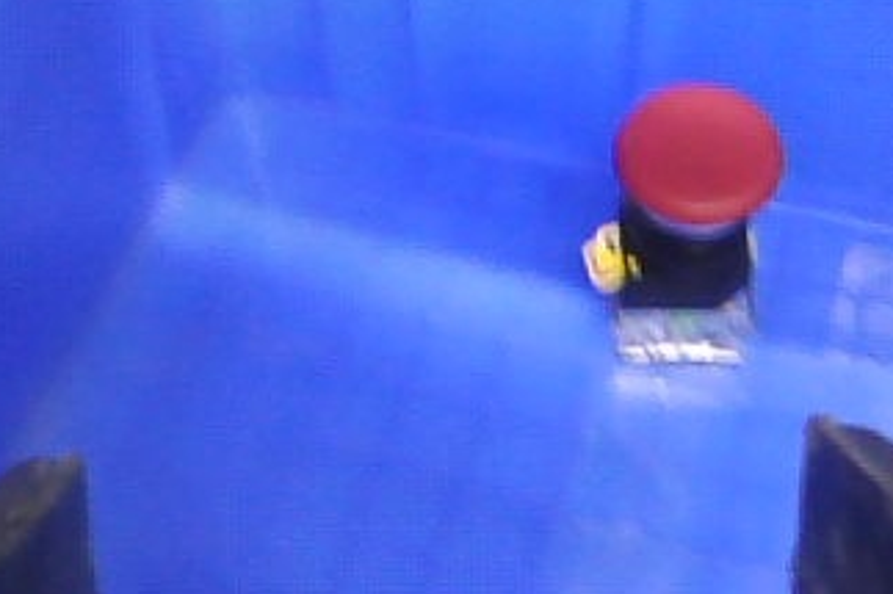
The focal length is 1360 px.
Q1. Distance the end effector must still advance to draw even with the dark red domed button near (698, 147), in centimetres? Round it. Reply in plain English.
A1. The fingertips would draw even with the dark red domed button near (698, 147) after a forward move of 20 centimetres.

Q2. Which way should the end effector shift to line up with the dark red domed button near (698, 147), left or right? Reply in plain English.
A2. Aligning the TCP with the dark red domed button near (698, 147) requires a shift to the right.

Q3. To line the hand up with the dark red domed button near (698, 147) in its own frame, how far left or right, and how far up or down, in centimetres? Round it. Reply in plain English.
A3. To center the dark red domed button near (698, 147) on the tool axis, the gripper moves 6 centimetres right and 3 centimetres down.

